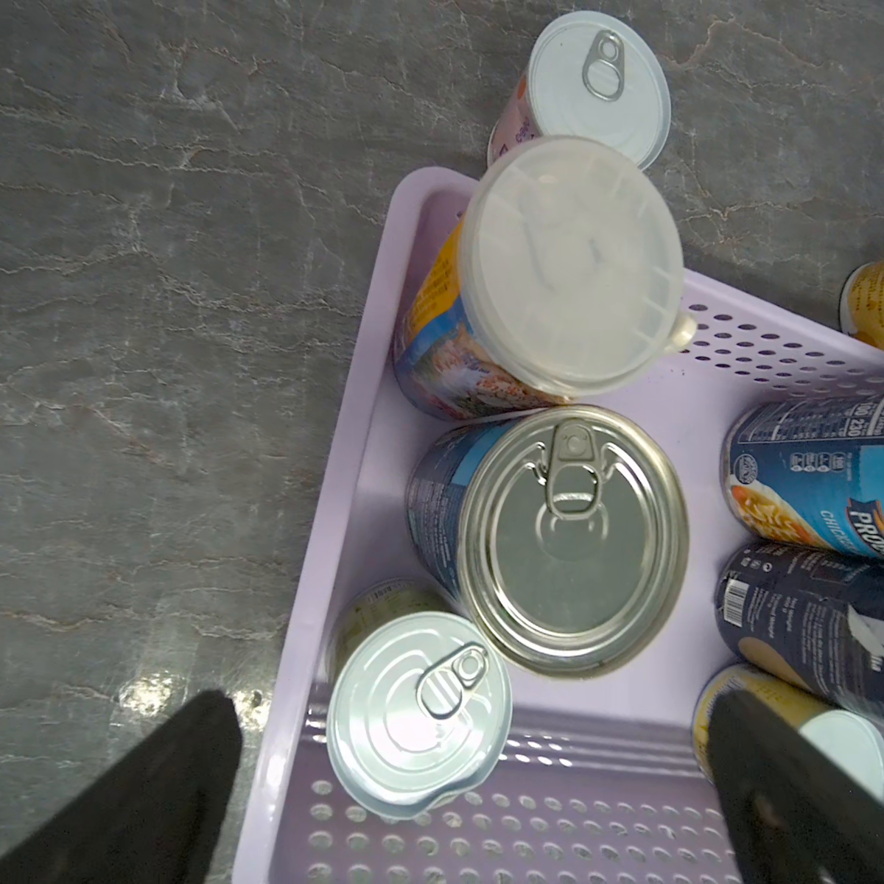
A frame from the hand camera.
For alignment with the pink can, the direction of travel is right.
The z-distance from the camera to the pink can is 23.4 cm.
